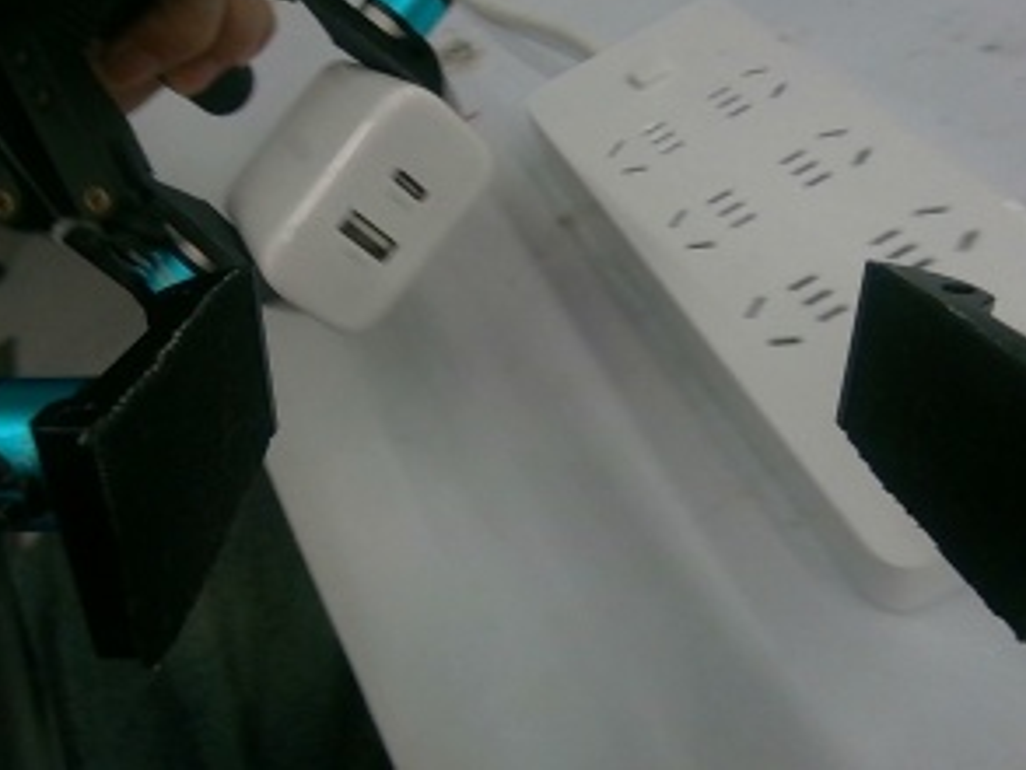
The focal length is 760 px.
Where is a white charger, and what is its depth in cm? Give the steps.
Pixel: (365, 176)
Edge pixels: (277, 289), (430, 93)
Size in the image = √((430 - 277)² + (289 - 93)²) = 249 px
True size ≈ 4.8 cm
Distance from the camera = focal length × true size / size in the image = 760 × 4.8 / 249 = 14.7 cm
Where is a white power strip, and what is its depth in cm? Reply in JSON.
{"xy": [761, 183], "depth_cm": 23.0}
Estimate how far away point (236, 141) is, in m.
0.412
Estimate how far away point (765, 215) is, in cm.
22.2
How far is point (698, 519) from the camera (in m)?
0.208
